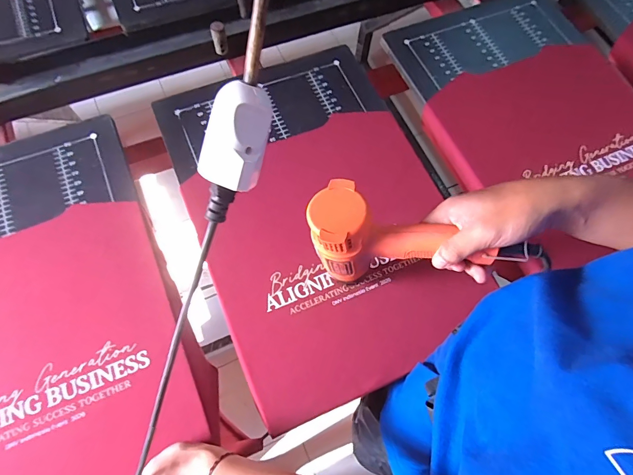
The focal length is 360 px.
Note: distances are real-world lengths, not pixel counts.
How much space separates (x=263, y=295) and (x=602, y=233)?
0.409 m

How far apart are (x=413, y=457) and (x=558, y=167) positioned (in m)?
0.550

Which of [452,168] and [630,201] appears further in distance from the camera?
[452,168]

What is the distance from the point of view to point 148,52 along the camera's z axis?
71.2 cm

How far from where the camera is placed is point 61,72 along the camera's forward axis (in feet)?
2.241

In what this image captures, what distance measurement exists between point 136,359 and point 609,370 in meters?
0.520

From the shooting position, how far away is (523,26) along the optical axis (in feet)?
2.610

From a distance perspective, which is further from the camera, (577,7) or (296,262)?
(577,7)

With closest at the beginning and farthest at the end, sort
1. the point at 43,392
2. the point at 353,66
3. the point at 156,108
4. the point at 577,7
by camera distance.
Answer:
1. the point at 43,392
2. the point at 156,108
3. the point at 353,66
4. the point at 577,7

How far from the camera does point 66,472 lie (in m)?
0.445

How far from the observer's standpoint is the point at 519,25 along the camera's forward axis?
79.5cm

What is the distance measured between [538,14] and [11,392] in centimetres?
119.3

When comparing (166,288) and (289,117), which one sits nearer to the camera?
(166,288)

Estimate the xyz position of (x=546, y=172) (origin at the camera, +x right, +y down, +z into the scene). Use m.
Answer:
(0.413, -0.117, 0.654)

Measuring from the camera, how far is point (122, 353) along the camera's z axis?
498mm

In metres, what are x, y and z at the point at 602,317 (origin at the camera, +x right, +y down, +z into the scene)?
(0.229, 0.064, 0.289)

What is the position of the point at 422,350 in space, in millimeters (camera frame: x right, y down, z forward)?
(155, 165, 521)

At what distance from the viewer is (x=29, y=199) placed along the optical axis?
0.577 metres

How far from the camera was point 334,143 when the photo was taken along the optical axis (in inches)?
25.47

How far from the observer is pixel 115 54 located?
2.304ft

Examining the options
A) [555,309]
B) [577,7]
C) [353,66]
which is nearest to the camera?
[555,309]

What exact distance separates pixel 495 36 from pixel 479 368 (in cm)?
73.9

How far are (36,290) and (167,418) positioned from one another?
28.0cm
